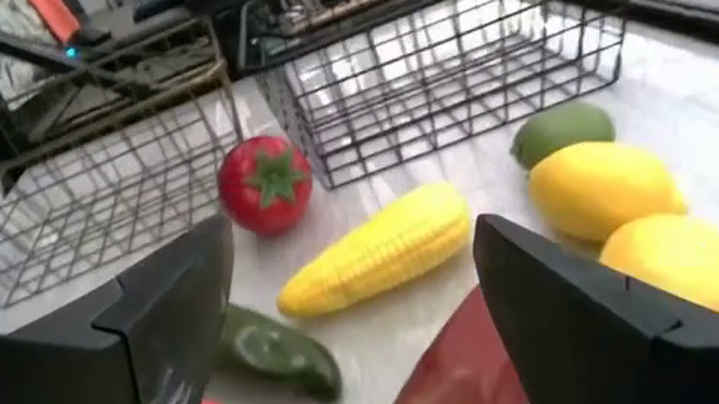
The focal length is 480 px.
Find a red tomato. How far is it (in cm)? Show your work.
Pixel: (265, 175)
Opposite edges: (232, 151), (299, 218)
Size in pixels = √((299 - 232)² + (218 - 151)²) = 95 px
True size ≈ 6.7 cm
Distance from the camera = focal length × true size / size in pixels = 480 × 6.7 / 95 = 33.9 cm
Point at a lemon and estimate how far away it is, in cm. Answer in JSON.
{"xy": [669, 250], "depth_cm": 18.6}
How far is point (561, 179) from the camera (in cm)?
25.1
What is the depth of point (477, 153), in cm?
36.3
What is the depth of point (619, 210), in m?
0.23
